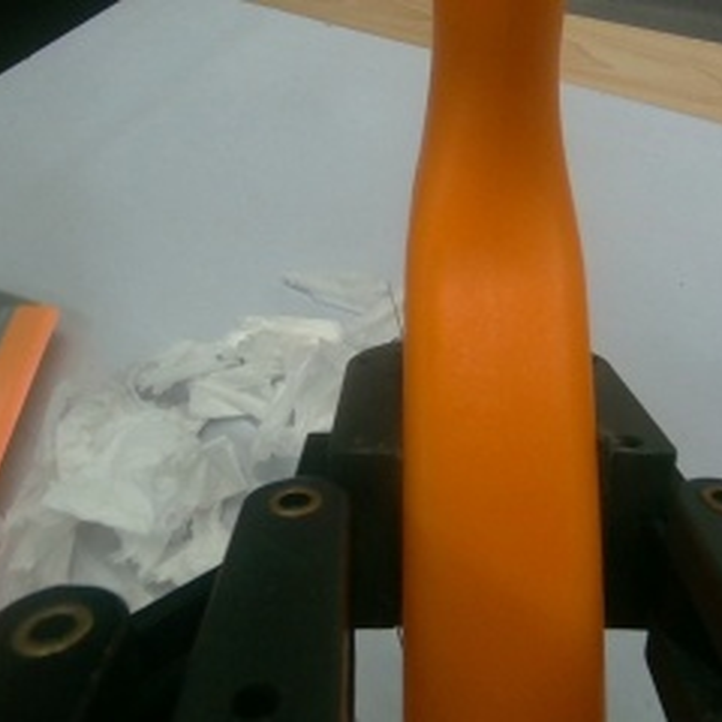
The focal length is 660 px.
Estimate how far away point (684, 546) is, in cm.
6.8
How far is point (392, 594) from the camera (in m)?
0.078
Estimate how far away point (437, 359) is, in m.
0.078
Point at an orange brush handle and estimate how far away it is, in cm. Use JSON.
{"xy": [500, 533], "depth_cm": 7.1}
